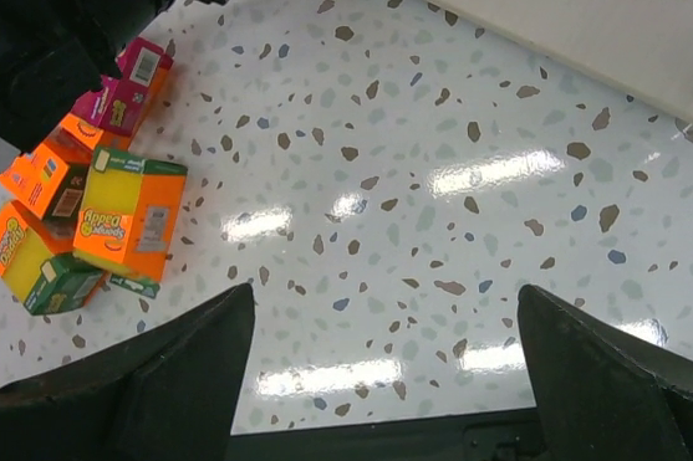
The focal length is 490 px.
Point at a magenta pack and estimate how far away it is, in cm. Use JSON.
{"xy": [112, 109], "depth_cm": 49.9}
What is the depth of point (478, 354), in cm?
47.1
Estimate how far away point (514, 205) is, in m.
0.464
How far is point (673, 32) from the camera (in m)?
0.369
